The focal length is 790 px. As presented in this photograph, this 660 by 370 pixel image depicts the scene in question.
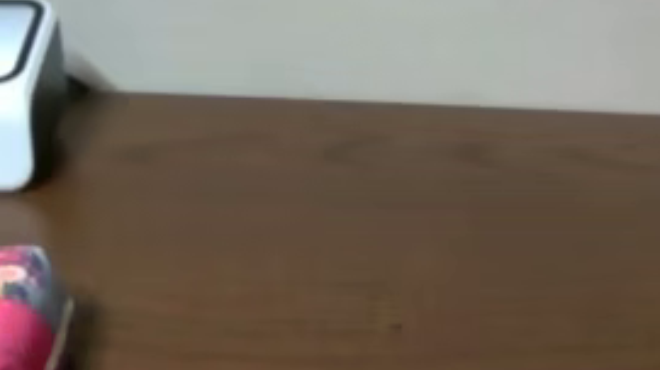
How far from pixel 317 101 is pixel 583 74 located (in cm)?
20.4

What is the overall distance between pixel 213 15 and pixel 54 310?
0.32 m

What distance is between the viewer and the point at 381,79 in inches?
24.06

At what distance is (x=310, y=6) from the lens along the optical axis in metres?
0.58

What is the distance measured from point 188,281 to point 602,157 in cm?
30.9

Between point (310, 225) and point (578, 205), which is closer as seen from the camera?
point (310, 225)

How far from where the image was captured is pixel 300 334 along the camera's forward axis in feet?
1.22

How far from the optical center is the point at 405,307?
0.40 m

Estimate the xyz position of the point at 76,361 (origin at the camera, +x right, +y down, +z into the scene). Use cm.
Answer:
(-11.4, 7.9, 34.9)

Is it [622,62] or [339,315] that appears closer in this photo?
[339,315]

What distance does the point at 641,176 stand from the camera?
0.53 m

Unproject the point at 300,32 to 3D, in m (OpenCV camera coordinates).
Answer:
(-0.022, -0.112, 0.593)

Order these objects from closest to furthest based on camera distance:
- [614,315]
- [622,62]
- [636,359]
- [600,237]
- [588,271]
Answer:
1. [636,359]
2. [614,315]
3. [588,271]
4. [600,237]
5. [622,62]

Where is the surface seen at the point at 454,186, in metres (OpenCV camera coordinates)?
(0.079, 0.001, 0.509)

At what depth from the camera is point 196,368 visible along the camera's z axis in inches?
13.75

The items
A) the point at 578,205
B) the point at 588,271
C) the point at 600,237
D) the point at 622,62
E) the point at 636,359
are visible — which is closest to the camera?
the point at 636,359

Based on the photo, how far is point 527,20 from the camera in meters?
0.59

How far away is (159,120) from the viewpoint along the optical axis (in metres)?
0.58

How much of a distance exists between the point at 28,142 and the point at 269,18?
0.683 ft

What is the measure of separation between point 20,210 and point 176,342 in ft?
0.52

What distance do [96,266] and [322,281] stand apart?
12.0cm

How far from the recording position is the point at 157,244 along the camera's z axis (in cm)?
43.6

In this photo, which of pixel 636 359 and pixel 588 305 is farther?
pixel 588 305
